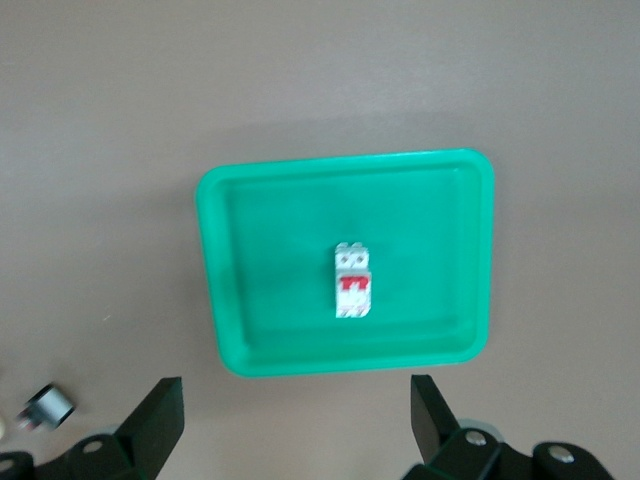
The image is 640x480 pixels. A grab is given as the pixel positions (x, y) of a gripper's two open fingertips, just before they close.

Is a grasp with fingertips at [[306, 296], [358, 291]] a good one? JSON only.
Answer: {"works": false, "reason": "finger_hits_object"}

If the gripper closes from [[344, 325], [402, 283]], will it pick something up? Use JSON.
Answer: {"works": false, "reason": "slips"}

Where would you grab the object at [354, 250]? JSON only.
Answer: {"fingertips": [[327, 280], [376, 279]]}

